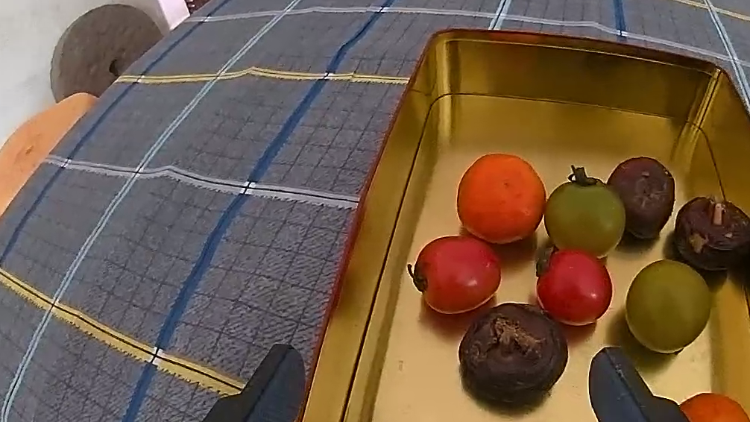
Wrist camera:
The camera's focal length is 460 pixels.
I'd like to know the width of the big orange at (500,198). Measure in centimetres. I'd put it at 3.9 centimetres.
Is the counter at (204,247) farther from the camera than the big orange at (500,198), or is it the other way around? The counter is deeper.
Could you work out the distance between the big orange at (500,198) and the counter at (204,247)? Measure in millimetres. My estimate is 158 millimetres.
